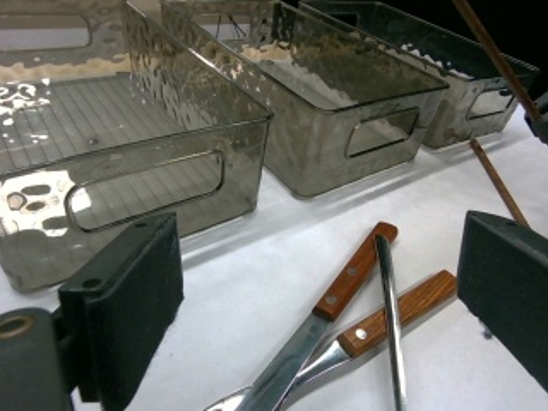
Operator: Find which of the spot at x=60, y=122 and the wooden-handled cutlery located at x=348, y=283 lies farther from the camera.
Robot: The spot at x=60, y=122.
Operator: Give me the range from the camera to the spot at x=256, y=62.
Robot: 19.4 inches.
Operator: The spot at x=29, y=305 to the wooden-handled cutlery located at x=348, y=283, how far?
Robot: 6.6 inches.
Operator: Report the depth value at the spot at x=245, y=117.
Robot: 9.7 inches.
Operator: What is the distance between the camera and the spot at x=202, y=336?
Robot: 7.5 inches.
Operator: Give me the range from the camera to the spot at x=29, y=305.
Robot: 7.5 inches.
